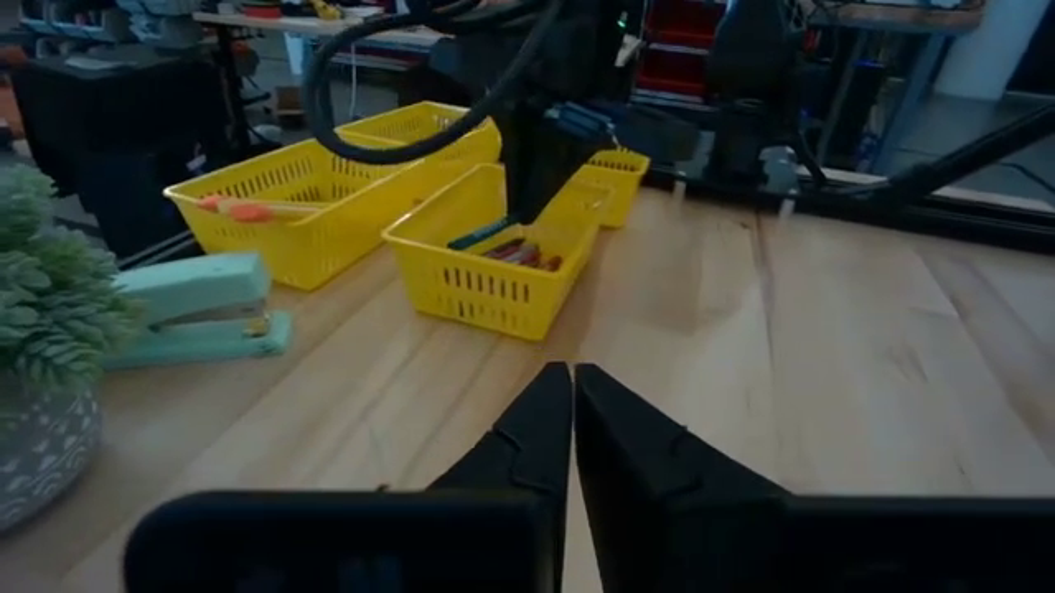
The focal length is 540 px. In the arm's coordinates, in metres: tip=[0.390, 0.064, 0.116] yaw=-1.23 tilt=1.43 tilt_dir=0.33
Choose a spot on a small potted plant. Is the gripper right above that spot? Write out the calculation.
Small potted plant: pixel (68, 318)
Spot straight below the gripper: below the image
Offset right in the image: about -0.168 m
Offset up in the image: about 0.070 m
Image right, in the arm's axes = (cos(yaw), sin(yaw)) = (cos(-1.23), sin(-1.23)) = (0.334, -0.942)
Image up, in the arm's axes = (-sin(yaw), cos(yaw)) = (0.942, 0.334)
Move = offset right * image right + offset up * image up = -0.168 * (0.334, -0.942) + 0.070 * (0.942, 0.334) = (0.010, 0.182) m
Target = tip + move = (0.390, 0.064) + (0.010, 0.182) = (0.400, 0.246) m
Length of the move = sqrt(0.010^2 + 0.182^2) = 0.182 m
Lined up (within 0.02 m)? 0.182 >= 0.02, so no
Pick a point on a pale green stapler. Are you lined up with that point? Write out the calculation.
Pale green stapler: pixel (203, 294)
Spot straight below the gripper: below the image
Offset right in the image: about -0.175 m
Offset up in the image: about 0.155 m
Image right, in the arm's axes = (cos(yaw), sin(yaw)) = (cos(-1.23), sin(-1.23)) = (0.334, -0.942)
Image up, in the arm's axes = (-sin(yaw), cos(yaw)) = (0.942, 0.334)
Move = offset right * image right + offset up * image up = -0.175 * (0.334, -0.942) + 0.155 * (0.942, 0.334) = (0.088, 0.217) m
Target = tip + move = (0.390, 0.064) + (0.088, 0.217) = (0.478, 0.281) m
Length of the move = sqrt(0.088^2 + 0.217^2) = 0.234 m
Lined up (within 0.02 m)? 0.234 >= 0.02, so no
